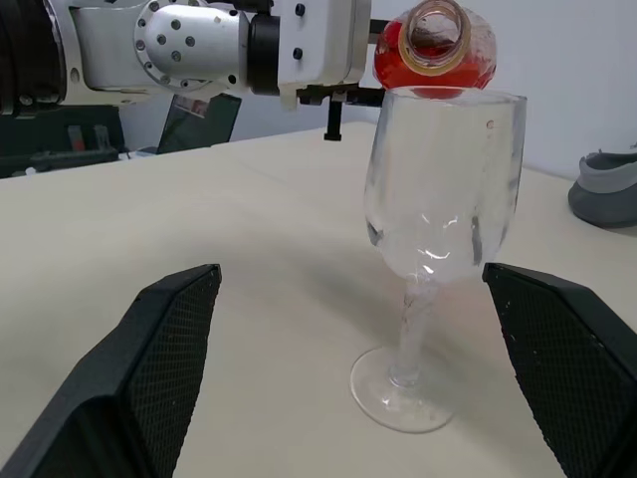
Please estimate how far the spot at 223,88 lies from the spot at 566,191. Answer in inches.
20.0 in.

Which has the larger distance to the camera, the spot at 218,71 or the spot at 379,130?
The spot at 218,71.

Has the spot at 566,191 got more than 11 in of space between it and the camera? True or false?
True.

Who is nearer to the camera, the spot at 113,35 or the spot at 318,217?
The spot at 113,35.

